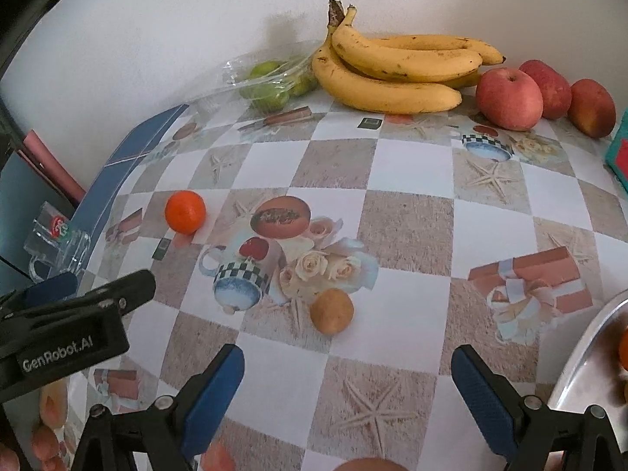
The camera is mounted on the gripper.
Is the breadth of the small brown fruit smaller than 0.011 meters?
No.
